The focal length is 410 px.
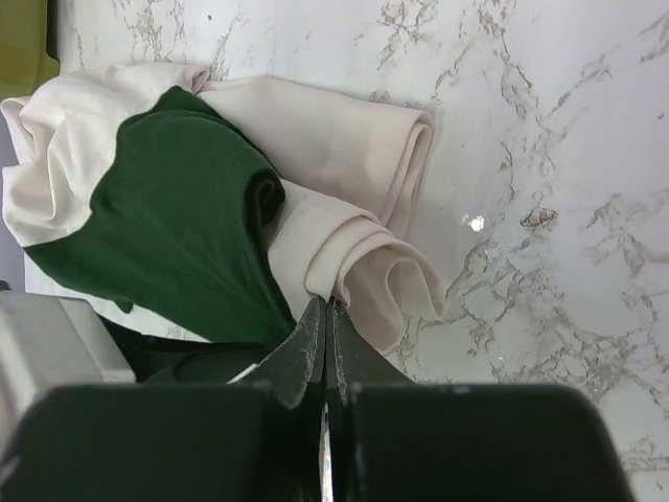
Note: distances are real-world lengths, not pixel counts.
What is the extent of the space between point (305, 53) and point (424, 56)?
7.9cm

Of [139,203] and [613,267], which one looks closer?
[613,267]

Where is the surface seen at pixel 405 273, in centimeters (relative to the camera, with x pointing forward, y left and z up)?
(17.5, -3.1, -0.9)

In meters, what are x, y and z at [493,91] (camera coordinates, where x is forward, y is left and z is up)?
(0.169, -0.067, 0.067)

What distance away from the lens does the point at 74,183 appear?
1.078ft

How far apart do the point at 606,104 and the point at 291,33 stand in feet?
0.573

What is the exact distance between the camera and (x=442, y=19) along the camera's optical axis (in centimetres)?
18.1

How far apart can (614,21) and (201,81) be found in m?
0.251

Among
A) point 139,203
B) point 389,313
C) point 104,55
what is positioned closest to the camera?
point 389,313

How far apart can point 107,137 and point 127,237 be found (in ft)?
0.261

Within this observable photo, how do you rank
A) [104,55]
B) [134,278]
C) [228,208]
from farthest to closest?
[104,55] > [134,278] > [228,208]

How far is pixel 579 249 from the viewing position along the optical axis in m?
0.152

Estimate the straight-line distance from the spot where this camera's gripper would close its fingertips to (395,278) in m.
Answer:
0.042

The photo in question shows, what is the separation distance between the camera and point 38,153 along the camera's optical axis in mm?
365

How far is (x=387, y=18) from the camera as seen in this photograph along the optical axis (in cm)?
19.9

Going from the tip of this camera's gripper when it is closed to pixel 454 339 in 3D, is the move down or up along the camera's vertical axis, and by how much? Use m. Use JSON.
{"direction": "down", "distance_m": 0.019}

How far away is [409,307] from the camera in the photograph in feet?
0.617

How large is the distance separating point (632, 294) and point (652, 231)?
0.022 m

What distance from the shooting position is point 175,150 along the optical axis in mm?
255

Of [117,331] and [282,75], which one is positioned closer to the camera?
[117,331]

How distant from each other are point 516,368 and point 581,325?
0.031m

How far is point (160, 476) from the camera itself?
30mm

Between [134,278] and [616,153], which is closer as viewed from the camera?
[616,153]

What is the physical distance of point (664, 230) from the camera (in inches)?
5.33

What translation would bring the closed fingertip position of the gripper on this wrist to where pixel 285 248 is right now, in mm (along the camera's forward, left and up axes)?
(29, 18, 22)

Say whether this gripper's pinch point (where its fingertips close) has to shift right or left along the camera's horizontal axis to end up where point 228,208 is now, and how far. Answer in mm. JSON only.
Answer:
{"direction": "left", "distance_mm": 53}

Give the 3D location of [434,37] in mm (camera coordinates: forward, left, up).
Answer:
(184, -46, 98)
